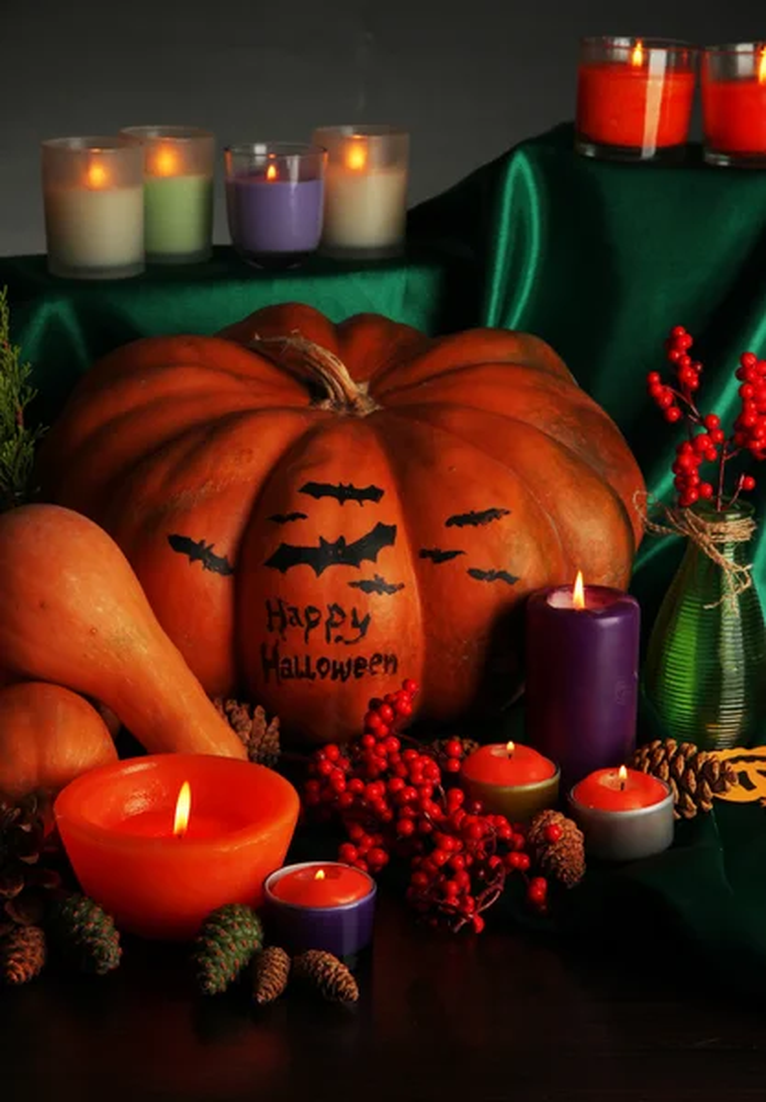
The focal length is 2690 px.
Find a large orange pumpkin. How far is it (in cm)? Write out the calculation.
Pixel: (344, 504)
Edge pixels: (41, 471), (636, 531)
Apparent span = sqrt((636 - 41)^2 + (531 - 471)^2) = 598 px
Real span ≈ 26.4 cm
Depth = focal length * real span / apparent span = 2690 * 26.4 / 598 = 118.8 cm
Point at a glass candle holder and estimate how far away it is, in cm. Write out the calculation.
Pixel: (92, 206)
Edge pixels: (87, 138), (100, 278)
Apparent span = sqrt((100 - 87)^2 + (278 - 138)^2) = 141 px
Real span ≈ 7.1 cm
Depth = focal length * real span / apparent span = 2690 * 7.1 / 141 = 135.5 cm
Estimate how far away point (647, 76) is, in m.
1.344
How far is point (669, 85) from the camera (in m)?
1.351
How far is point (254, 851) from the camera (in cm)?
101.6
